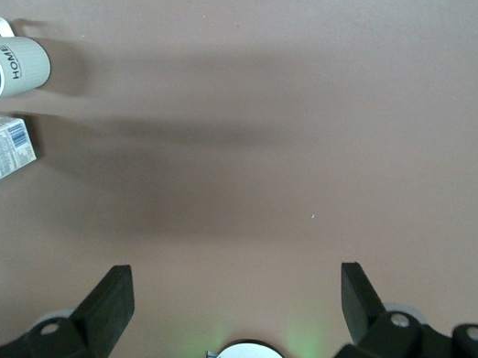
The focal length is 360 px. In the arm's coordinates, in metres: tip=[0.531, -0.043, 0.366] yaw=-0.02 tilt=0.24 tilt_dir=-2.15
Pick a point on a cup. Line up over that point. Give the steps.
Cup: pixel (8, 65)
Where the gripper would land: (285, 100)
Gap right in the picture ~ -0.347 m
Gap up in the picture ~ 0.059 m
Picture right, in the arm's axes = (cos(yaw), sin(yaw)) = (cos(-0.02), sin(-0.02)) = (1.000, -0.020)
Picture up, in the arm's axes = (-sin(yaw), cos(yaw)) = (0.020, 1.000)
Move = gap right * picture right + gap up * picture up = -0.347 * (1.000, -0.020) + 0.059 * (0.020, 1.000) = (-0.346, 0.066) m
Goal = tip + move = (0.531, -0.043) + (-0.346, 0.066) = (0.185, 0.023) m
Length of the move = sqrt((-0.346)**2 + 0.066**2) = 0.352 m
Lined up before moving (within 0.02 m)? 0.352 >= 0.02, so no
